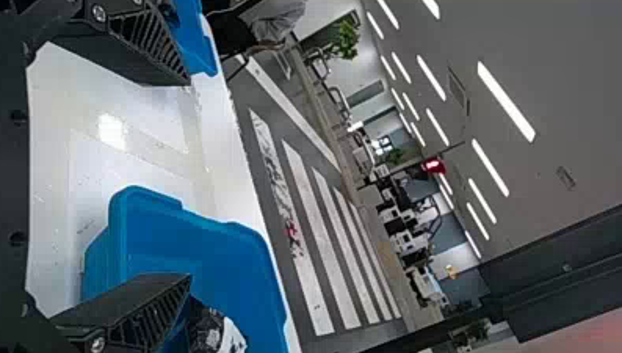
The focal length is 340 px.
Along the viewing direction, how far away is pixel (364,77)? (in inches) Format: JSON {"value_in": 308}
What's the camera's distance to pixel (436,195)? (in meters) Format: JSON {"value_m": 9.40}
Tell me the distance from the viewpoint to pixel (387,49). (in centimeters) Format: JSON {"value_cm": 747}
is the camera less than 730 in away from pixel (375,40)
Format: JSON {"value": true}
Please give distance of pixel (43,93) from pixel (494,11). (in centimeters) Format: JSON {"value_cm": 427}
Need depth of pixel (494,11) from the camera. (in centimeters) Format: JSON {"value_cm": 358}
